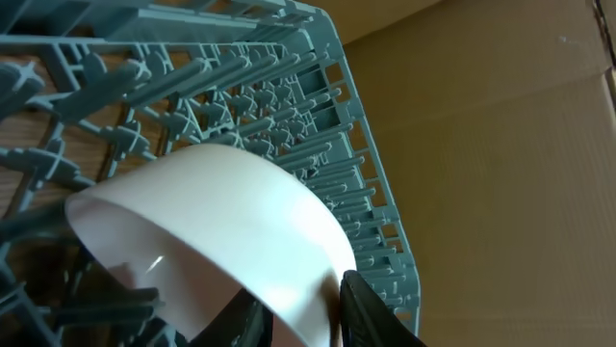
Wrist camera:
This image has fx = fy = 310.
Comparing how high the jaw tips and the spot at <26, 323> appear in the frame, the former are higher.
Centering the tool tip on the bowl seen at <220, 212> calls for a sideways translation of 21 millimeters left.
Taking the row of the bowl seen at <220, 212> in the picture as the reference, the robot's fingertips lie below it.
